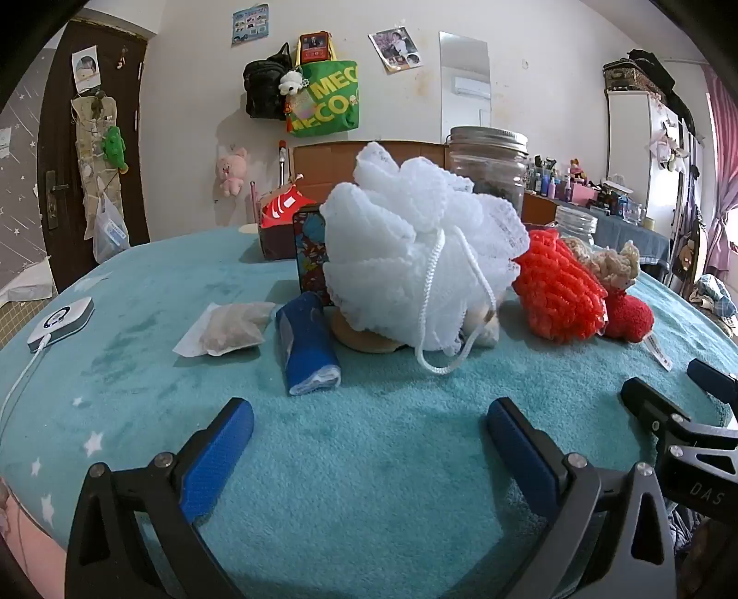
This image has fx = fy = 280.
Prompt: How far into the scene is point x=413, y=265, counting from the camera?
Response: 10.0 centimetres

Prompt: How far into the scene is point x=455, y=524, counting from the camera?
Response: 6.9 centimetres

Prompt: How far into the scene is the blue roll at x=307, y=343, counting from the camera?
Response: 13.4 centimetres

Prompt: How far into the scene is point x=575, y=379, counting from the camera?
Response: 12.2 centimetres

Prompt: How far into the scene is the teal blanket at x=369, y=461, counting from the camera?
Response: 9.3 centimetres

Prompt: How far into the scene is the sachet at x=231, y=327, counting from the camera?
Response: 14.7 centimetres

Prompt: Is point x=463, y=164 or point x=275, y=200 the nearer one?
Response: point x=463, y=164

